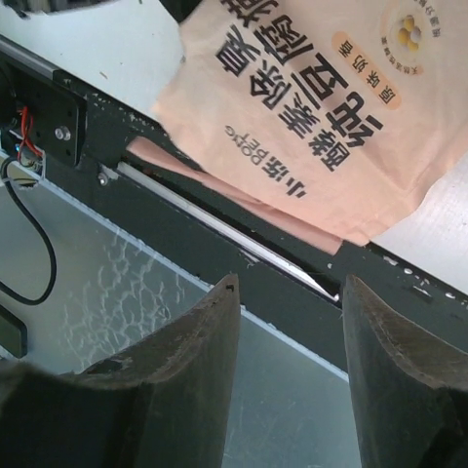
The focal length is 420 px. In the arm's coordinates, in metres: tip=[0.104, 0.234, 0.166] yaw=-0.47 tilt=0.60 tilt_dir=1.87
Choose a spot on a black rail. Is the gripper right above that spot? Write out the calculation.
Black rail: pixel (269, 264)
Spot straight below the gripper: (381, 178)
Error right in the image: about -0.094 m
Error up in the image: about -0.102 m
Image right, in the arm's axes = (cos(yaw), sin(yaw)) = (cos(-0.47), sin(-0.47)) = (0.892, -0.453)
Image up, in the arm's axes = (-sin(yaw), cos(yaw)) = (0.453, 0.892)
Move = error right * image right + error up * image up = -0.094 * (0.892, -0.453) + (-0.102) * (0.453, 0.892) = (-0.130, -0.048) m
Goal = tip + move = (0.104, 0.234) + (-0.130, -0.048) = (-0.026, 0.186) m
Distance to move = sqrt((-0.130)^2 + (-0.048)^2) = 0.139 m
Lined up (within 0.02 m)? 0.139 >= 0.02, so no
